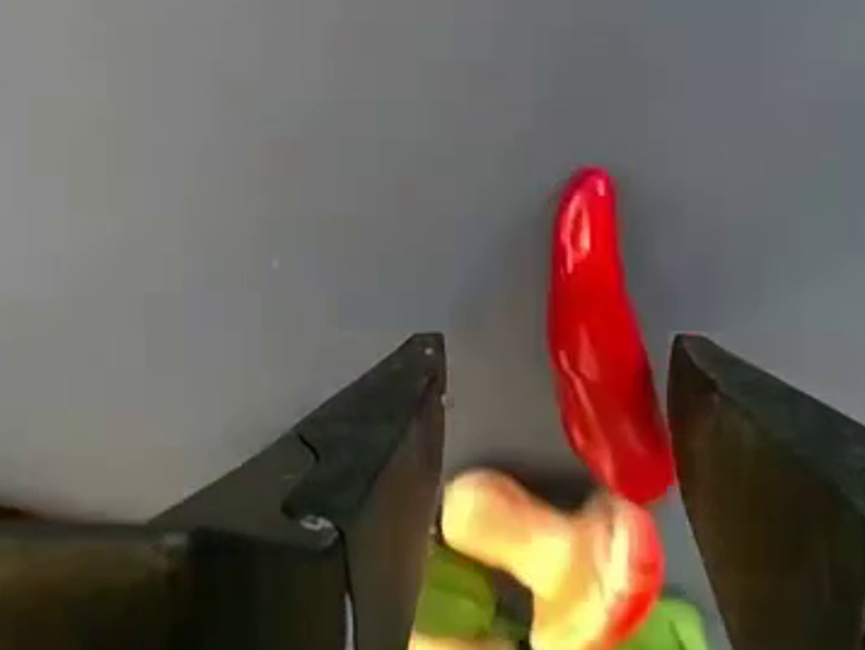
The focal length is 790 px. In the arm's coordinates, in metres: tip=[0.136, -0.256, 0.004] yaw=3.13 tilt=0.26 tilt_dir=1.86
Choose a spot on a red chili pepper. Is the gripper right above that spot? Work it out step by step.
Red chili pepper: at (607, 397)
Spot straight below the gripper: (523, 320)
Offset right in the picture: about 0.009 m
Offset up in the picture: about -0.001 m
Picture right, in the arm's axes = (cos(yaw), sin(yaw)) = (cos(3.13), sin(3.13)) = (-1.000, 0.012)
Picture up, in the arm's axes = (-sin(yaw), cos(yaw)) = (-0.012, -1.000)
Move = offset right * picture right + offset up * picture up = 0.009 * (-1.000, 0.012) + (-0.001) * (-0.012, -1.000) = (-0.009, 0.001) m
Target = tip + move = (0.136, -0.256) + (-0.009, 0.001) = (0.127, -0.255) m
Length of the move = sqrt((-0.009)^2 + 0.001^2) = 0.009 m
Lined up (within 0.02 m)? 0.009 < 0.02, so yes
